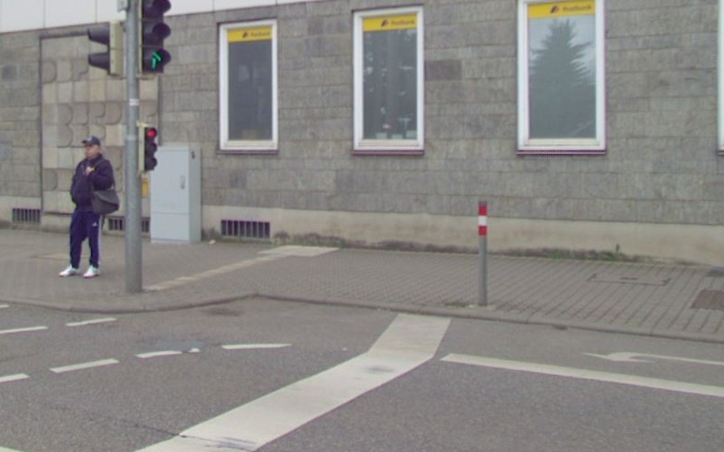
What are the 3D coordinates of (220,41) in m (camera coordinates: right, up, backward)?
(-2.17, 2.74, -13.63)

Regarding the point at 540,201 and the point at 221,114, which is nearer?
the point at 540,201

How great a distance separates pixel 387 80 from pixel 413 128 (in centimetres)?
77

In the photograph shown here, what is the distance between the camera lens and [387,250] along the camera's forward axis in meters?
12.7

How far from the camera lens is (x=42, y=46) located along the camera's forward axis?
15.1 m

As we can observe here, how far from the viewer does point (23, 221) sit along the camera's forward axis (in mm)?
15978

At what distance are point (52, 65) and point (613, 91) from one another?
9205mm

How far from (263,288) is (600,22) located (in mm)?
5153

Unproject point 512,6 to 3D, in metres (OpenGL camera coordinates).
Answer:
(1.89, 2.69, -11.66)

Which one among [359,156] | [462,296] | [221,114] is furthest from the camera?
[221,114]

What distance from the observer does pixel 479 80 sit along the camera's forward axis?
1194cm

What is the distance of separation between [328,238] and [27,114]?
6.28 metres

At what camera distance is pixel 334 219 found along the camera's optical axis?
13.0 metres

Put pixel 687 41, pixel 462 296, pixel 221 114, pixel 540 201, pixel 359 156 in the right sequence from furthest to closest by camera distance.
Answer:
pixel 221 114
pixel 359 156
pixel 540 201
pixel 687 41
pixel 462 296

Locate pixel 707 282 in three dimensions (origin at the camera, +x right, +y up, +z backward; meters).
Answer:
(3.57, -0.54, -10.28)

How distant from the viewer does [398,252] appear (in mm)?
12650

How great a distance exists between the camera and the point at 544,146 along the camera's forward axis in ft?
38.6

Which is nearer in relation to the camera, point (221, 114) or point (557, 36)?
point (557, 36)

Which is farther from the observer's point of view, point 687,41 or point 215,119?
point 215,119

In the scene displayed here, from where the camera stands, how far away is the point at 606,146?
37.5 feet

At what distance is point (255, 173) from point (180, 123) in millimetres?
1581

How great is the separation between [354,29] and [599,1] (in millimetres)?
3265

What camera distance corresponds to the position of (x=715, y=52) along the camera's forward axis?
35.3ft
